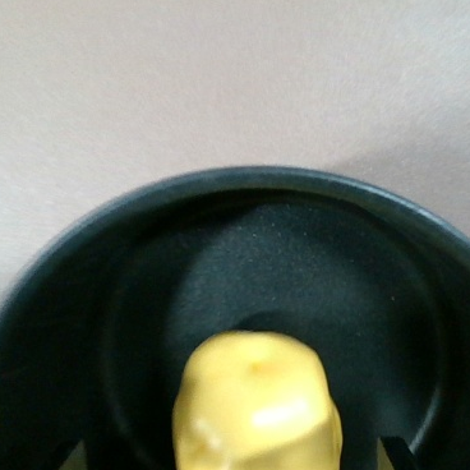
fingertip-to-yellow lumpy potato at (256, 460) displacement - Right: 0.8 centimetres, down: 0.8 centimetres, forward: 0.5 centimetres
